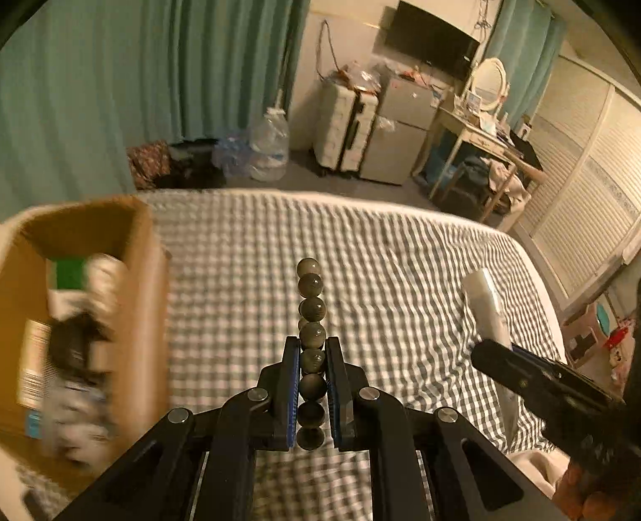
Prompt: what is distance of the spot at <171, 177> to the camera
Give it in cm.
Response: 121cm

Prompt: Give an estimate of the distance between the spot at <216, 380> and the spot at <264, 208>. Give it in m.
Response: 0.28m

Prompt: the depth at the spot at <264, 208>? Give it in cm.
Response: 42cm

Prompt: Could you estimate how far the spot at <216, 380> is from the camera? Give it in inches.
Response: 10in

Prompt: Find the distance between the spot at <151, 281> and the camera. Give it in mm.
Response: 218mm

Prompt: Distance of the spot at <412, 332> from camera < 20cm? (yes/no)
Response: no

